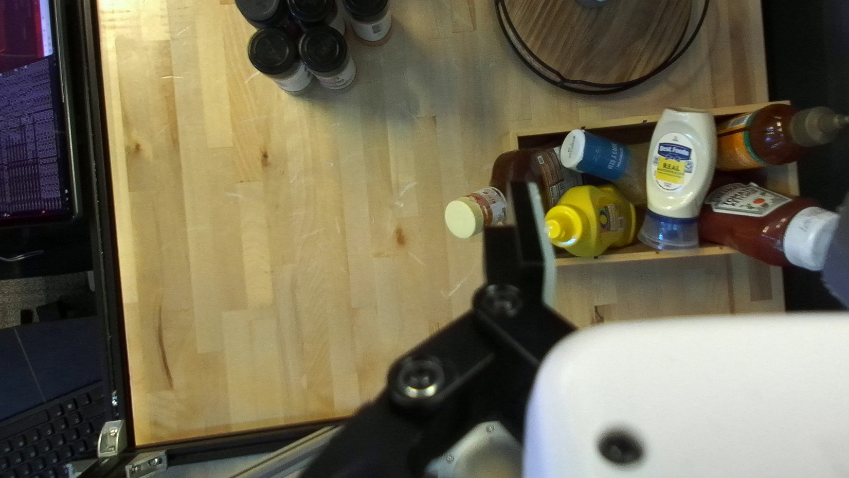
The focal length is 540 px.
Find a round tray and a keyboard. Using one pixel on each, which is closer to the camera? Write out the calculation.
Round tray: pixel (600, 48), depth ≈ 61.6 cm
Keyboard: pixel (49, 438), depth ≈ 74.6 cm
Depths: 61.6 < 74.6
Closer: round tray
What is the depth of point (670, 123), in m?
0.515
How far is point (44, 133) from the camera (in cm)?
57.6
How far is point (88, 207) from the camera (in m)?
0.576
